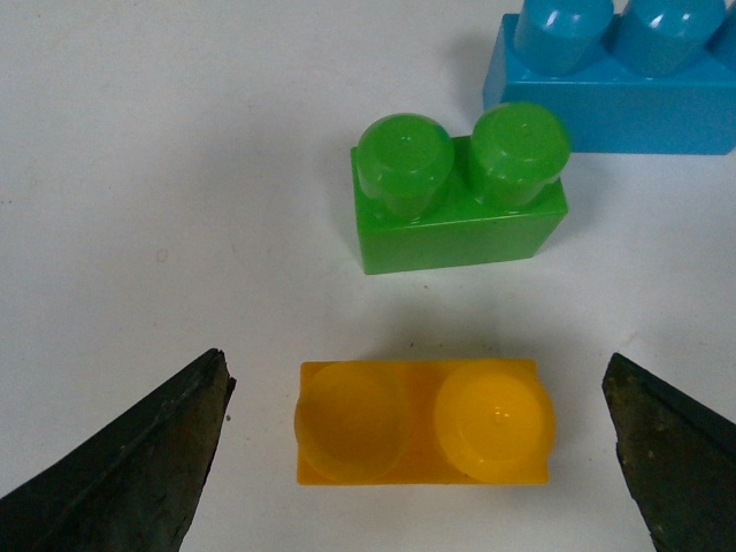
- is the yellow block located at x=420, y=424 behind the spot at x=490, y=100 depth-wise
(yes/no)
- No.
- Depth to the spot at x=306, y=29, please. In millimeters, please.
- ~213mm.
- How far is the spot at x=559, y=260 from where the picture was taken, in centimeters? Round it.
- ~17cm.
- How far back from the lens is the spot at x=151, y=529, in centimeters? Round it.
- ~7cm.
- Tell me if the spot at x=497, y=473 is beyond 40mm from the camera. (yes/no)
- Yes.
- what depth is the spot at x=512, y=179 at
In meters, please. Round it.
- ~0.12m.
